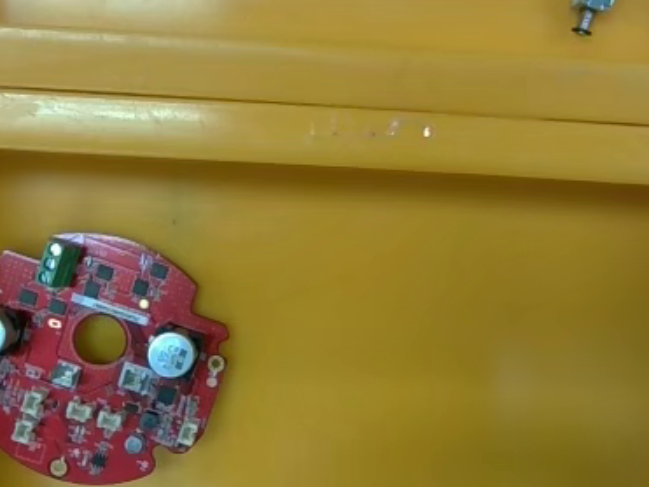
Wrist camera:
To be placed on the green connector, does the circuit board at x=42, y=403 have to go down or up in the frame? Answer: up
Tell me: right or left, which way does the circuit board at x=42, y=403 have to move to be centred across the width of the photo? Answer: right
